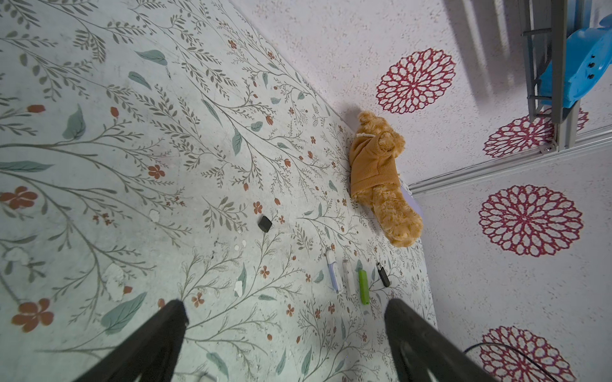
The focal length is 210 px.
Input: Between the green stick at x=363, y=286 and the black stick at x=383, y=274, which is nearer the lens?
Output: green stick
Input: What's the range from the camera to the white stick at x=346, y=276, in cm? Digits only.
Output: 40.1
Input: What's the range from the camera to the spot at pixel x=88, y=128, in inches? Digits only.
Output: 7.7
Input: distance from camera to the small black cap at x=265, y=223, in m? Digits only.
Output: 0.291
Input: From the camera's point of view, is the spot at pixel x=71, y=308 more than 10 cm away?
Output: yes
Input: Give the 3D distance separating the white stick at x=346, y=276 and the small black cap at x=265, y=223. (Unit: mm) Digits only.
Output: 209
